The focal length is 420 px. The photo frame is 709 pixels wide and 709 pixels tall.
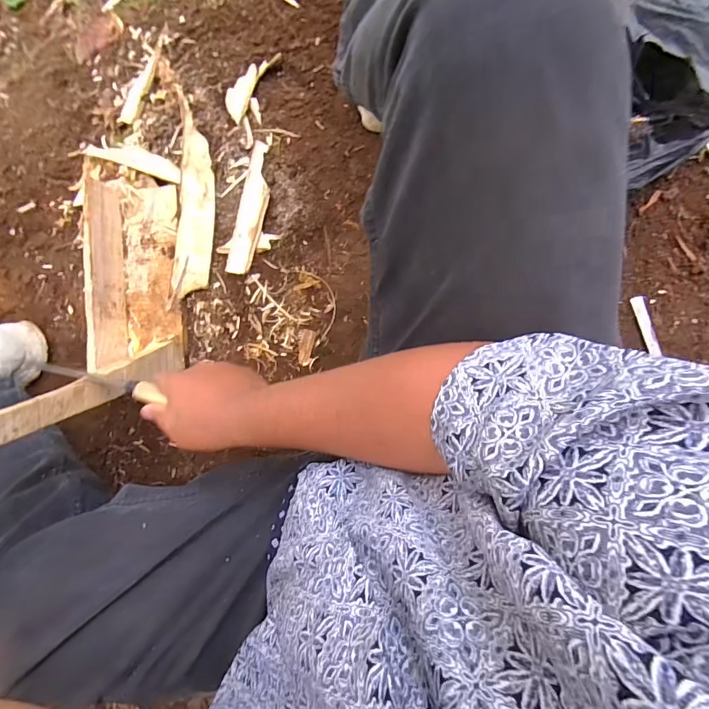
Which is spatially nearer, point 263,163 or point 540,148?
point 540,148

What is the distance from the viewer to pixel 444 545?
21.9 centimetres

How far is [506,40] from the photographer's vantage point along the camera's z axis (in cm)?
19.9

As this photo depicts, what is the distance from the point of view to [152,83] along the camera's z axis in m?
0.740

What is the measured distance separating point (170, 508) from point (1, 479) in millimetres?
218

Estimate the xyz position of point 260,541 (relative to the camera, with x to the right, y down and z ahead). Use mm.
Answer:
(-87, 172, 384)

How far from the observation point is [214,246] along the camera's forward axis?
0.640 metres

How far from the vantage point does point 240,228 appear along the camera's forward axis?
62.8cm

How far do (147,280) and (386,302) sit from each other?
46.8 centimetres

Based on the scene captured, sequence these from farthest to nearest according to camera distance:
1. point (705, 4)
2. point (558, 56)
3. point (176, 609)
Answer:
1. point (705, 4)
2. point (176, 609)
3. point (558, 56)

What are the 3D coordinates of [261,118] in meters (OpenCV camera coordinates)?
(-0.149, -0.379, 0.669)

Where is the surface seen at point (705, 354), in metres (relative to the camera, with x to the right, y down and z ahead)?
(0.461, 0.000, 0.548)

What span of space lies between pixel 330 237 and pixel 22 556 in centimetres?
50.3

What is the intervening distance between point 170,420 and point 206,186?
0.411 meters

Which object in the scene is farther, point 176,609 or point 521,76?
point 176,609

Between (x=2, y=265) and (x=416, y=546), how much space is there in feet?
3.040

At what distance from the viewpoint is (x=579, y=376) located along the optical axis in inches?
7.80

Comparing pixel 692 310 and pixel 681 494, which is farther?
pixel 692 310

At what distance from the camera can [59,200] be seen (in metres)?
0.752

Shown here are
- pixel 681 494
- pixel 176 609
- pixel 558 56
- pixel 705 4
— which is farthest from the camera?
pixel 705 4

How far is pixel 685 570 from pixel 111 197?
0.761m

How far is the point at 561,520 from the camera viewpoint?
0.158 metres

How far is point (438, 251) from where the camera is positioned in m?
0.274
